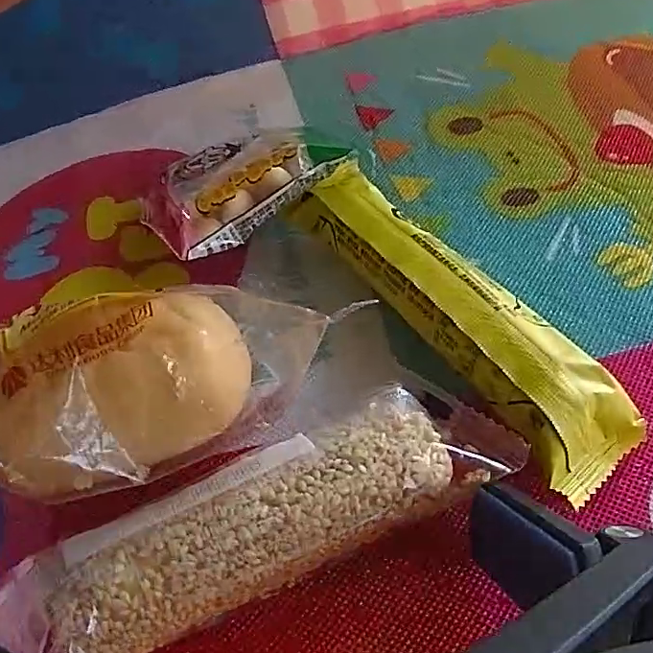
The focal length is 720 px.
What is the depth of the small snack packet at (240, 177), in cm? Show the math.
Actual size: about 5.8 cm
Opposite edges: (162, 238), (304, 129)
Size in the image = sqrt((304 - 162)^2 + (238 - 129)^2) = 179 px
Depth = focal length * actual size / size in the image = 720 * 5.8 / 179 = 23.3 cm
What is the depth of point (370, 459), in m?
0.147
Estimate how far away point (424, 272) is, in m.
0.186
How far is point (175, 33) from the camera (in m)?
0.309
